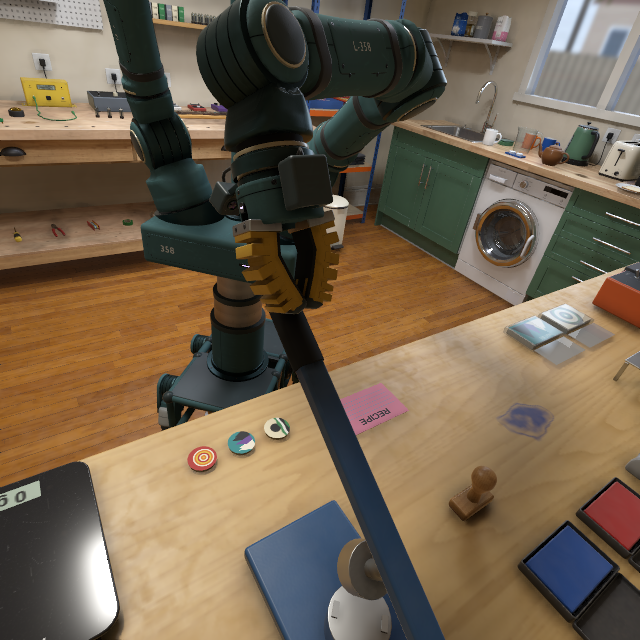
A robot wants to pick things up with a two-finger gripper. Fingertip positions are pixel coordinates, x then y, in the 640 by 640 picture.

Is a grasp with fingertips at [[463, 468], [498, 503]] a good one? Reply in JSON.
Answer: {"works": true}

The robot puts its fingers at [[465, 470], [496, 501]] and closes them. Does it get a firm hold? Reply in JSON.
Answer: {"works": true}

